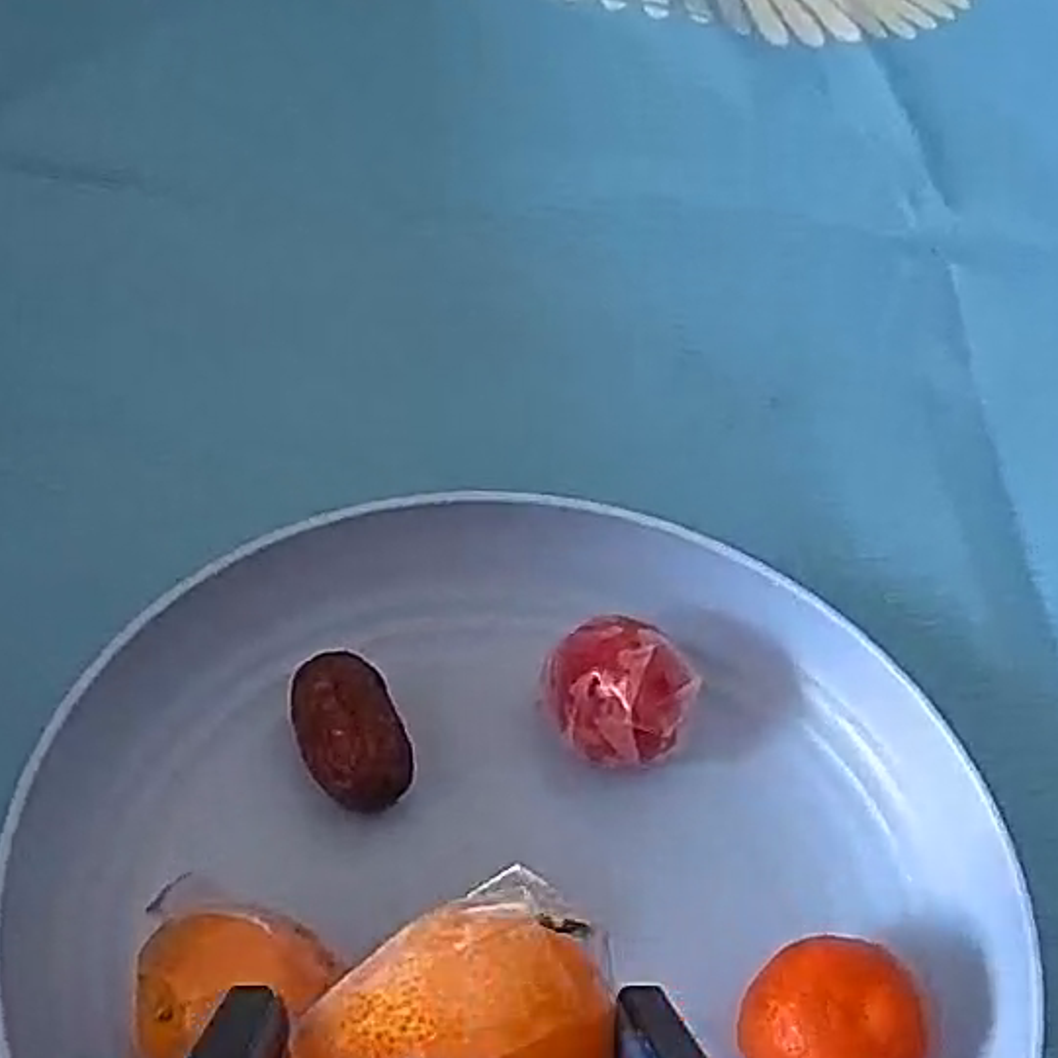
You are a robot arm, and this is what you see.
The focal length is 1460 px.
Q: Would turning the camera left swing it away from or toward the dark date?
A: Toward
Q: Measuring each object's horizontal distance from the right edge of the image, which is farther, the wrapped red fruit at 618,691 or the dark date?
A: The dark date
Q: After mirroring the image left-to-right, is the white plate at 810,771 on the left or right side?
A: Left
